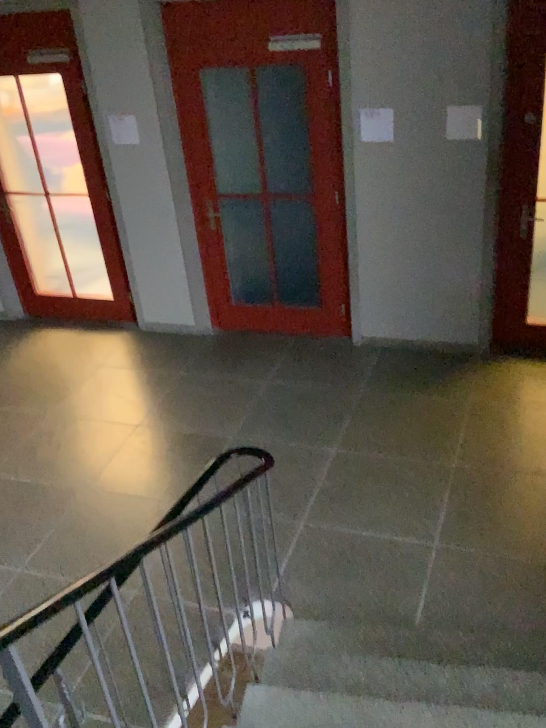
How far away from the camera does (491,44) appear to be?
4588 mm

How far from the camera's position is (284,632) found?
3369 millimetres

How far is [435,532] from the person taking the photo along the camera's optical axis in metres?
4.13

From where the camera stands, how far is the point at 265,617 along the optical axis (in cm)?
294

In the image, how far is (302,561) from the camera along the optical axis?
4.01 meters

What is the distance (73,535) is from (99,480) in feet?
1.70

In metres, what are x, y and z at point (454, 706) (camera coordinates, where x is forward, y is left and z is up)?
(2.74, -0.64, -1.21)

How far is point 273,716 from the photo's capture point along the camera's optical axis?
8.87 ft

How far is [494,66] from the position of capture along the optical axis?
15.3ft

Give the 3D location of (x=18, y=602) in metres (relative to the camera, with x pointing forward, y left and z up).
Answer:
(3.96, 1.29, -1.21)

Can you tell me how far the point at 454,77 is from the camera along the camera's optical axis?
4747 millimetres

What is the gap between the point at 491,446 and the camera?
15.5 feet

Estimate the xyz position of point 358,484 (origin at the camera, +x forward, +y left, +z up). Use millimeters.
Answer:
(4541, -495, -699)
